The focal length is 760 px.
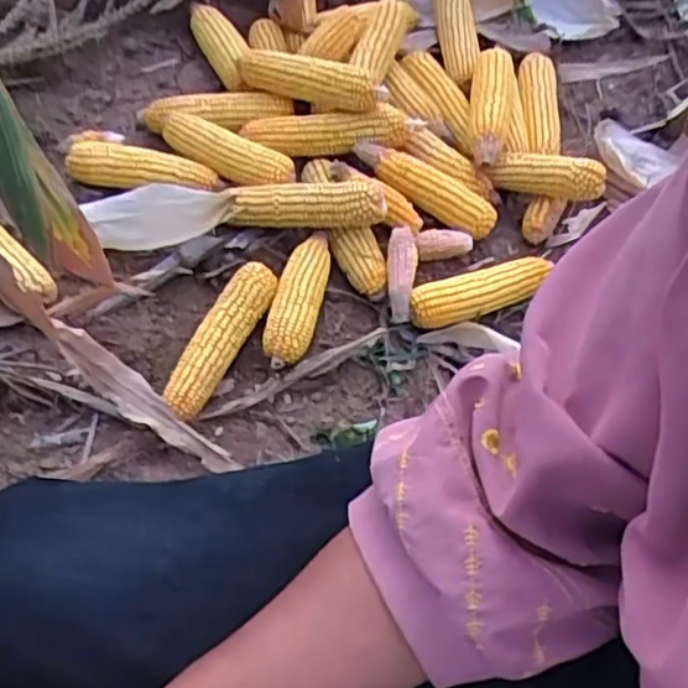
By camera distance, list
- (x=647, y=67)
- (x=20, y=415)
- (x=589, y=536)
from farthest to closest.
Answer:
(x=647, y=67) > (x=20, y=415) > (x=589, y=536)

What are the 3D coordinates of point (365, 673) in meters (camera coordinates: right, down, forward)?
(0.009, 0.141, 0.325)

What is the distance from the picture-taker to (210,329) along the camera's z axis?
0.86 meters

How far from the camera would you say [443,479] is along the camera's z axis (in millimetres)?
323

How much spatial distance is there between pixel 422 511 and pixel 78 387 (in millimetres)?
624

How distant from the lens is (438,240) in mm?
983

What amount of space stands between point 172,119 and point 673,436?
920mm

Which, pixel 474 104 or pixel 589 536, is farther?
pixel 474 104

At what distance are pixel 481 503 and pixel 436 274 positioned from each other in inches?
26.50

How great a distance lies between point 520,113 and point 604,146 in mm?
129

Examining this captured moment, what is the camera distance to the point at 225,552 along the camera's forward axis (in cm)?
36.1

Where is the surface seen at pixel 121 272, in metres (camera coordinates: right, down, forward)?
(-0.275, -0.088, 0.945)

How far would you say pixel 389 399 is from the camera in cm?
90.5

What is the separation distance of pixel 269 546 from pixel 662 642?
7.52 inches

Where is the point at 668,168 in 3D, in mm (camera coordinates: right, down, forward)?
(474, -255, 1114)

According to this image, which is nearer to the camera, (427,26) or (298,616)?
(298,616)

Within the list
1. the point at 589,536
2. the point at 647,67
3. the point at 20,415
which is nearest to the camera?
the point at 589,536

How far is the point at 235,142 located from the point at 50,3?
361 millimetres

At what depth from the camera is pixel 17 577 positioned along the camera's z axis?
327 mm

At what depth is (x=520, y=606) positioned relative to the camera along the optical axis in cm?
31.2

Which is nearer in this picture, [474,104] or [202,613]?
[202,613]

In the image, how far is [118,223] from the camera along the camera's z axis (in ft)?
2.92

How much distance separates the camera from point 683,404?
22.8 cm
